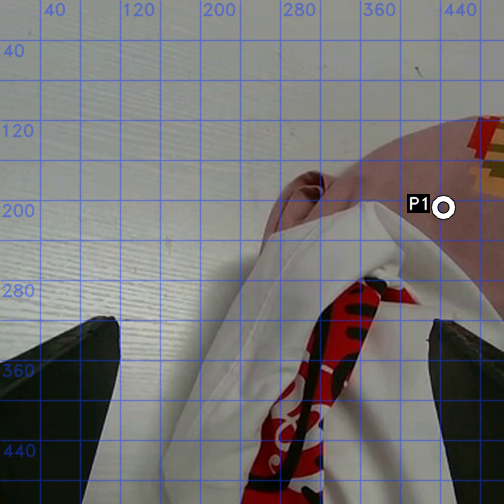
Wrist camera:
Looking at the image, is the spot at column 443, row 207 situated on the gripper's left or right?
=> For the spot at column 443, row 207, it's right.
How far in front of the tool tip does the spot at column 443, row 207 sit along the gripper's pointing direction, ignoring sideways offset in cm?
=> Estimated 18.2 cm.
